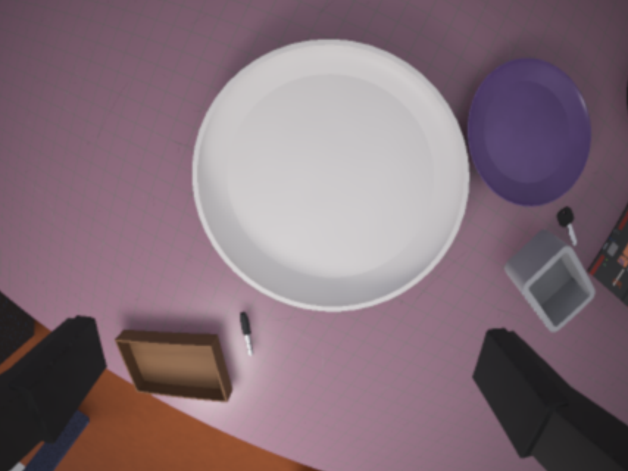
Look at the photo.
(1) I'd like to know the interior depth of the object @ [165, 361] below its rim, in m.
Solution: 0.022
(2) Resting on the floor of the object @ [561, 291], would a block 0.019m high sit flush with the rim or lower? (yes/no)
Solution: Yes.
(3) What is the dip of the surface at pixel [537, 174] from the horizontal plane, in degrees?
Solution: 2
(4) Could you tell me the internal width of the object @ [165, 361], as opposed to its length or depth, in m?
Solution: 0.084
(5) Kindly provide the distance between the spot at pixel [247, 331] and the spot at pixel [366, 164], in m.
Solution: 0.215
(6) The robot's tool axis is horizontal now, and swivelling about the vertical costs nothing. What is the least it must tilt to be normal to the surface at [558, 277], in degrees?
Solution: 89
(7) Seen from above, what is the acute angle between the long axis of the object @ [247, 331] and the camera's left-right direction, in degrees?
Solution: 85
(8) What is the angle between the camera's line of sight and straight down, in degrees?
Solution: 21
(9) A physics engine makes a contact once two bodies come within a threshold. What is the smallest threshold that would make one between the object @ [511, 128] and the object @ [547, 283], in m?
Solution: 0.032
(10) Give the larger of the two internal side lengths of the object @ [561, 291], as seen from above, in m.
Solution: 0.067
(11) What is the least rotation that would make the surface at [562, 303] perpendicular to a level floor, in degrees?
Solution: 0
